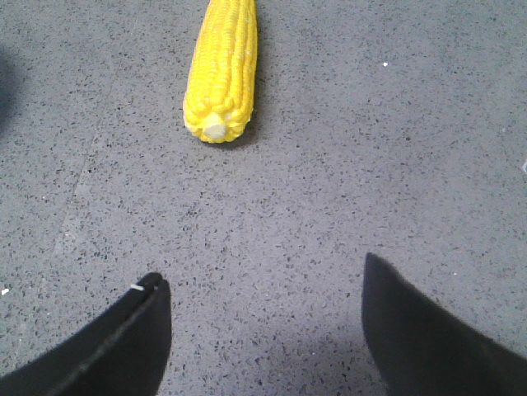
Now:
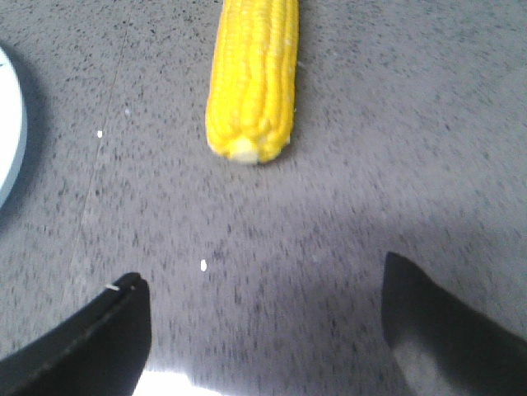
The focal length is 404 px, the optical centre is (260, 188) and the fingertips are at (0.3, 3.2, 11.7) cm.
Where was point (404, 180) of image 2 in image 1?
[344, 156]
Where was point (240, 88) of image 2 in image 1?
[211, 76]
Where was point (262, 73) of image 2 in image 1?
[228, 67]
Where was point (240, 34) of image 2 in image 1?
[212, 44]
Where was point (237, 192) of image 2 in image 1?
[208, 168]
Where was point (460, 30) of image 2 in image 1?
[384, 57]
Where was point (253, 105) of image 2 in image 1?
[220, 87]
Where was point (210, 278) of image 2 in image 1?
[184, 229]
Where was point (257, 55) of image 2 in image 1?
[224, 56]
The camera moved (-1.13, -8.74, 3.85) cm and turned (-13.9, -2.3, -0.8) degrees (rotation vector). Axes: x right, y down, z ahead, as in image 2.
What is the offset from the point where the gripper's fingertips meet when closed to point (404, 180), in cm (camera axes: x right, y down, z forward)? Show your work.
Match in image 1: (344, 156)
Lens distortion: small
Without the rotation = (344, 156) rotated by (13.9, 2.3, 0.8) degrees = (367, 54)
Shift in y = 54 - 180 = -126 px
Pixels from centre = 54 - 188 = -134 px
Depth = (focal length * move down - pixels from centre * move ahead) / shift = (404 * (-8.74) - (-134) * 3.85) / (-126) = (-3530.96 - (-515.9)) / (-126) = -3015.06 / (-126) = 23.9 cm
Right of the camera = (x - centre x) * depth / focal length = (404 - 260) * 23.9 / 404 = 8.5 cm
Down from the camera = (y - centre y) * depth / focal length = (180 - 188) * 23.9 / 404 = -0.5 cm
From the fingertips = (right, down, depth) - fingertips = (8.5, -0.5, 23.9) - (0.3, 3.2, 11.7) = (8.2, -3.7, 12.2) cm
If I closed now, would that point be between the fingertips? no
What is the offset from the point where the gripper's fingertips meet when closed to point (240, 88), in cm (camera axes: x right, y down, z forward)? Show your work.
Match in image 1: (211, 76)
Lens distortion: small
Without the rotation = (211, 76) rotated by (13.9, 2.3, 0.8) degrees = (226, -39)
Shift in y = -39 - 88 = -127 px
Pixels from centre = -39 - 188 = -227 px
Depth = (focal length * move down - pixels from centre * move ahead) / shift = (404 * (-8.74) - (-227) * 3.85) / (-127) = (-3530.96 - (-873.95)) / (-127) = -2657.01 / (-127) = 20.9 cm
Right of the camera = (x - centre x) * depth / focal length = (240 - 260) * 20.9 / 404 = -1.0 cm
Down from the camera = (y - centre y) * depth / focal length = (88 - 188) * 20.9 / 404 = -5.2 cm
From the fingertips = (right, down, depth) - fingertips = (-1.0, -5.2, 20.9) - (0.3, 3.2, 11.7) = (-1.3, -8.4, 9.2) cm
If I closed now, would that point be between the fingertips? no
